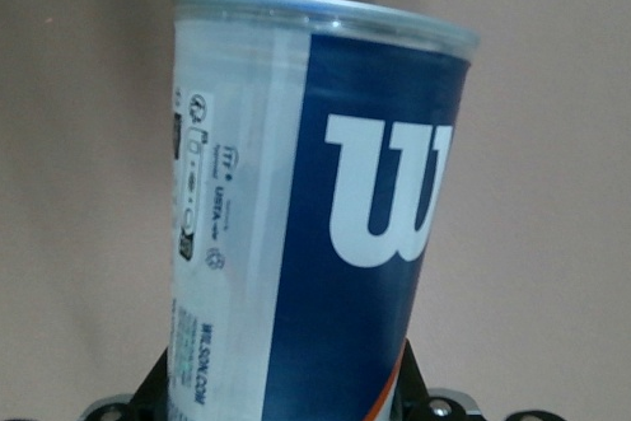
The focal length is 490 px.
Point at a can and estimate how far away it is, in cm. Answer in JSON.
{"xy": [316, 103], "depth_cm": 9.6}
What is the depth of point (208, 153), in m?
0.10
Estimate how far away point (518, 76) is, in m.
0.23
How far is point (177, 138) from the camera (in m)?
0.11
